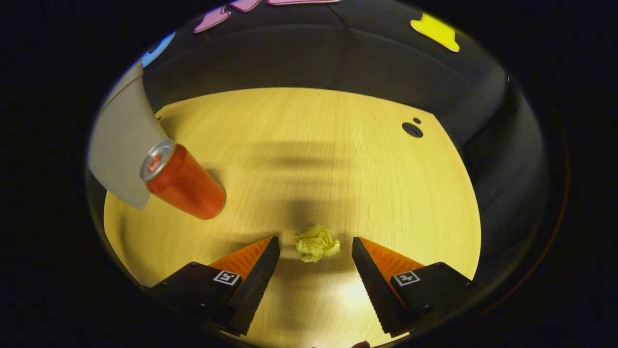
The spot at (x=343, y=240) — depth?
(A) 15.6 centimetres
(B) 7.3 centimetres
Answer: (A) 15.6 centimetres
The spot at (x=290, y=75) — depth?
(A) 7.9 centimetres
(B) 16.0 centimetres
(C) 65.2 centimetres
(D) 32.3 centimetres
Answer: (D) 32.3 centimetres
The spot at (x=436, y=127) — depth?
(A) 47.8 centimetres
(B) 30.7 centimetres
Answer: (B) 30.7 centimetres
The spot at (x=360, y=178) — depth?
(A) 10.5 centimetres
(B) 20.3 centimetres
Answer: (B) 20.3 centimetres
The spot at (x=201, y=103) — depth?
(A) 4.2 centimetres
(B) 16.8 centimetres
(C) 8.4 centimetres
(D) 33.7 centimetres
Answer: (D) 33.7 centimetres
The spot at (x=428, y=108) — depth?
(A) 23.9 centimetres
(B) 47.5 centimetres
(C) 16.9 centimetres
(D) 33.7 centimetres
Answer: (D) 33.7 centimetres
